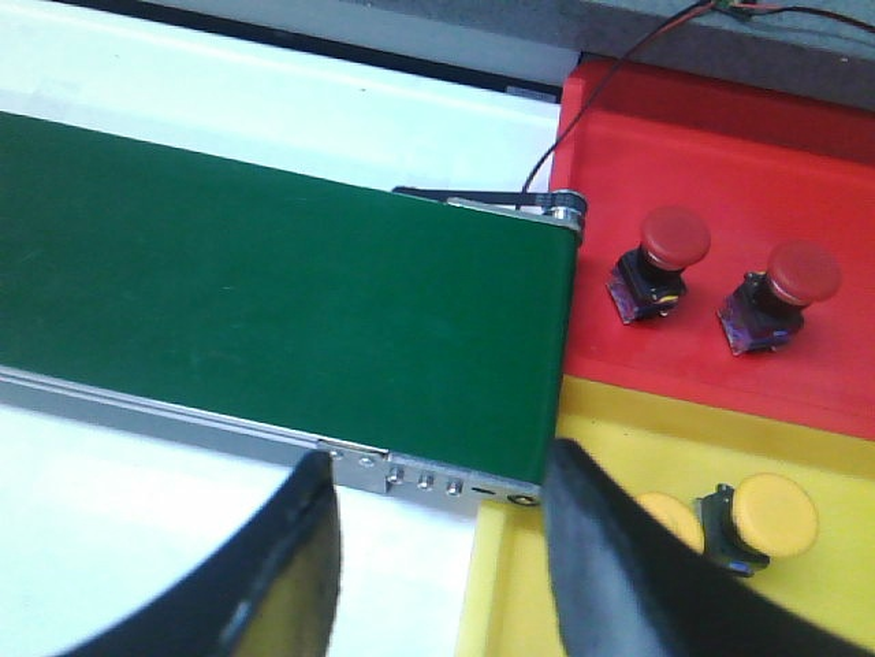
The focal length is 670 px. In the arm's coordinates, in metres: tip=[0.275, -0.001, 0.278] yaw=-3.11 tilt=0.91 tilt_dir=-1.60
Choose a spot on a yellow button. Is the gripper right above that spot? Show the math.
Yellow button: at (773, 512)
Going straight down, the gripper lands at: (412, 653)
Gap right in the picture ≈ 0.162 m
Gap up in the picture ≈ 0.050 m
Picture right, in the arm's axes = (cos(yaw), sin(yaw)) = (cos(-3.11), sin(-3.11)) = (-1.000, -0.032)
Picture up, in the arm's axes = (-sin(yaw), cos(yaw)) = (0.032, -1.000)
Move = gap right · picture right + gap up · picture up = 0.162 · (-1.000, -0.032) + 0.050 · (0.032, -1.000) = (-0.160, -0.055) m
Target = tip + move = (0.275, -0.001) + (-0.160, -0.055) = (0.115, -0.056) m
Length of the move = √((-0.160)² + (-0.055)²) = 0.169 m
Lined up (within 0.02 m)? 0.169 ≥ 0.02, so no
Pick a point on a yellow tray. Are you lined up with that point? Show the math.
Yellow tray: at (676, 448)
Going straight down, the gripper lands at: (412, 653)
Gap right in the picture ≈ 0.153 m
Gap up in the picture ≈ 0.105 m
Picture right, in the arm's axes = (cos(yaw), sin(yaw)) = (cos(-3.11), sin(-3.11)) = (-1.000, -0.032)
Picture up, in the arm's axes = (-sin(yaw), cos(yaw)) = (0.032, -1.000)
Move = gap right · picture right + gap up · picture up = 0.153 · (-1.000, -0.032) + 0.105 · (0.032, -1.000) = (-0.150, -0.110) m
Target = tip + move = (0.275, -0.001) + (-0.150, -0.110) = (0.125, -0.111) m
Length of the move = √((-0.150)² + (-0.110)²) = 0.186 m
Lined up (within 0.02 m)? 0.186 ≥ 0.02, so no
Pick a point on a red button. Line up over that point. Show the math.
Red button: at (676, 236)
Going straight down, the gripper lands at: (412, 653)
Gap right in the picture ≈ 0.143 m
Gap up in the picture ≈ 0.198 m
Picture right, in the arm's axes = (cos(yaw), sin(yaw)) = (cos(-3.11), sin(-3.11)) = (-1.000, -0.032)
Picture up, in the arm's axes = (-sin(yaw), cos(yaw)) = (0.032, -1.000)
Move = gap right · picture right + gap up · picture up = 0.143 · (-1.000, -0.032) + 0.198 · (0.032, -1.000) = (-0.137, -0.203) m
Target = tip + move = (0.275, -0.001) + (-0.137, -0.203) = (0.138, -0.204) m
Length of the move = √((-0.137)² + (-0.203)²) = 0.245 m
Lined up before moving (within 0.02 m)? 0.245 ≥ 0.02, so no
